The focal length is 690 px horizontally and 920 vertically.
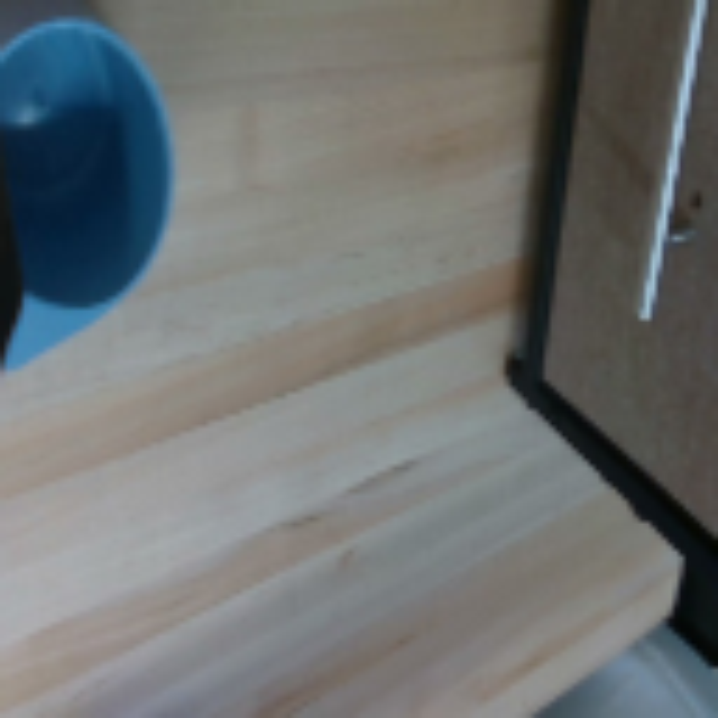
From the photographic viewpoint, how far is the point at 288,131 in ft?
1.337

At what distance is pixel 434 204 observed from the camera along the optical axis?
486 mm

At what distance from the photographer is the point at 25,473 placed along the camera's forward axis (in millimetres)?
389

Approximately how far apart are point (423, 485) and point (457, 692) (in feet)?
0.653

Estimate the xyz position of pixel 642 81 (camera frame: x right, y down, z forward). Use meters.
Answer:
(0.181, -0.133, 0.449)

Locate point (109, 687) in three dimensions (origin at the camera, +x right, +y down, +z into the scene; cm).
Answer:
(-16.4, 16.2, 45.8)

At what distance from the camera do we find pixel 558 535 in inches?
27.45

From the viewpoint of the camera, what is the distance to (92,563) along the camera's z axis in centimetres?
42.6

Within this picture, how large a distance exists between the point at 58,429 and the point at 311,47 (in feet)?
0.708

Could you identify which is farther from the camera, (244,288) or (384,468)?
(384,468)

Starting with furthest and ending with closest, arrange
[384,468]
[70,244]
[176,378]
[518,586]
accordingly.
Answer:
[518,586], [384,468], [176,378], [70,244]

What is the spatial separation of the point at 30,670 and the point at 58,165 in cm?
23.4

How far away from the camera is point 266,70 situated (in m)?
0.390

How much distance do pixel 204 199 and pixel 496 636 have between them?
1.517 feet

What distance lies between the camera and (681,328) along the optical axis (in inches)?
17.30

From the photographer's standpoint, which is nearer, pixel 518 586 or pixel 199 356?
pixel 199 356

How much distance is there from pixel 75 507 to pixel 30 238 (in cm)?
14.4

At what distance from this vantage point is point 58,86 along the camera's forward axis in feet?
1.096

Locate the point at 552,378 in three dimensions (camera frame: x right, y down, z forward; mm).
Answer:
(152, 13, 548)

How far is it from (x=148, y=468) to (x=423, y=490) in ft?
0.763

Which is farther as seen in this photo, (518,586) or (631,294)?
(518,586)

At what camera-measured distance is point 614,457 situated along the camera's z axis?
1.669 ft

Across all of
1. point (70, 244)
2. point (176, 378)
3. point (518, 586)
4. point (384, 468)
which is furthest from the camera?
point (518, 586)
